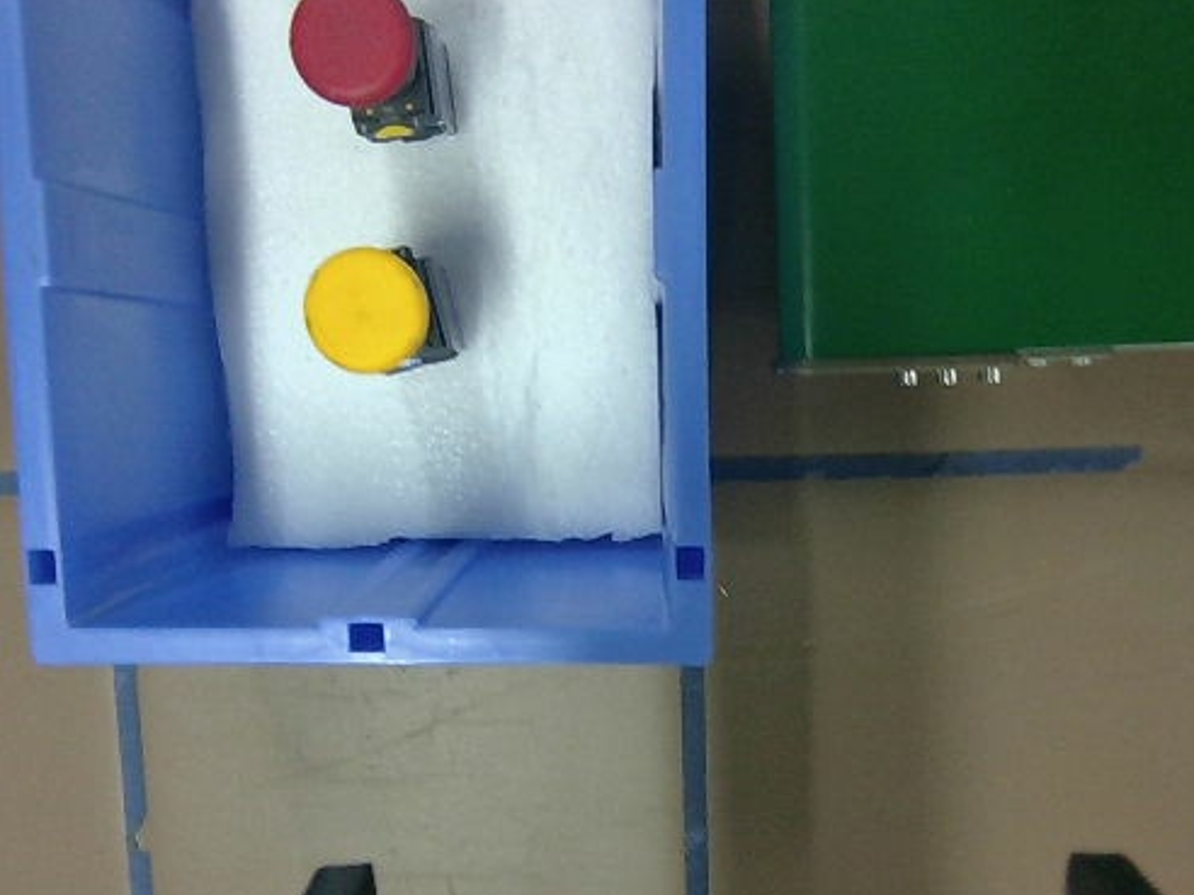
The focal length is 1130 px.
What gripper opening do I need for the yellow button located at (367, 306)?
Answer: ~3.7 centimeters
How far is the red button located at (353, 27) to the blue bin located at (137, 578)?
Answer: ~18.9 centimeters
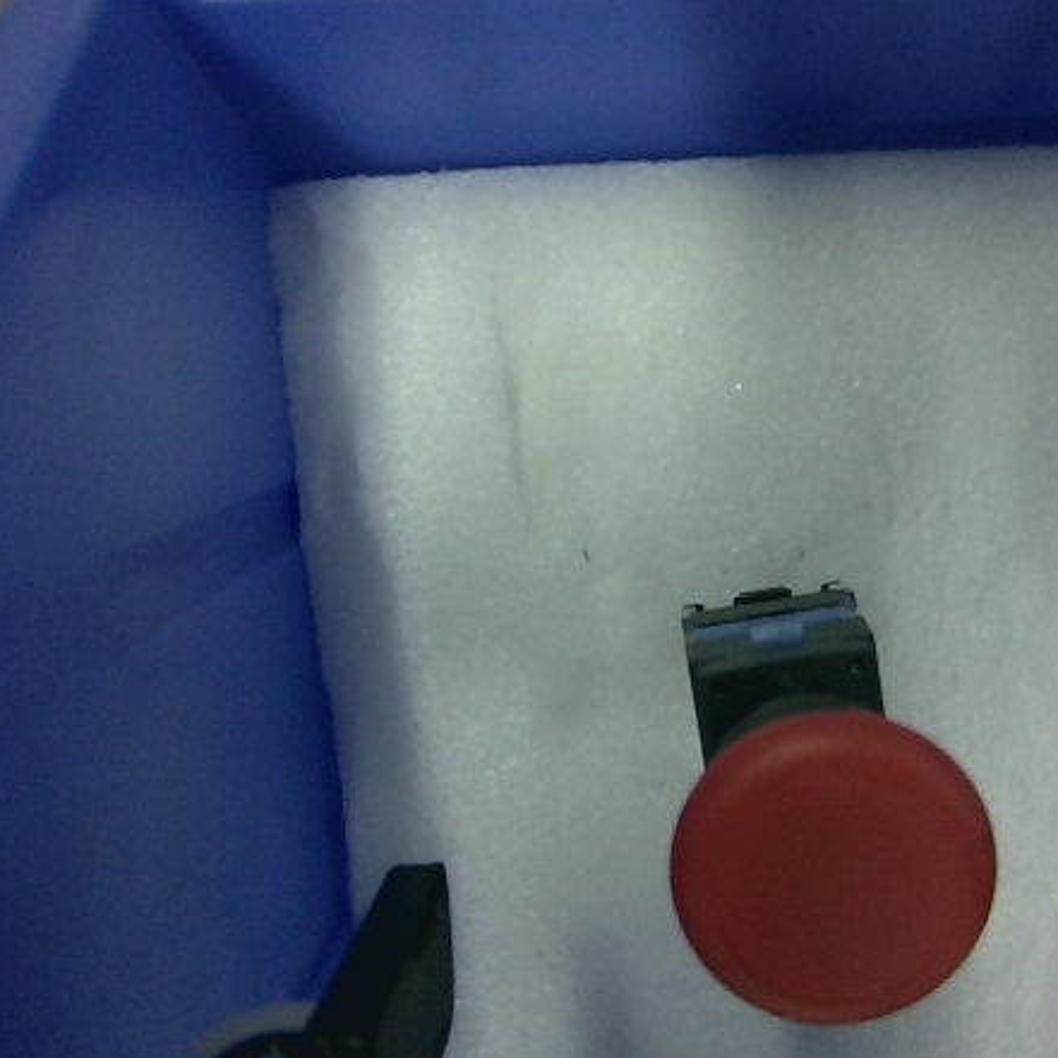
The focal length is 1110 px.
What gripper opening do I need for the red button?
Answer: ~3.7 centimeters
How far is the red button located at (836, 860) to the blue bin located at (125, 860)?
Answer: ~8.5 centimeters
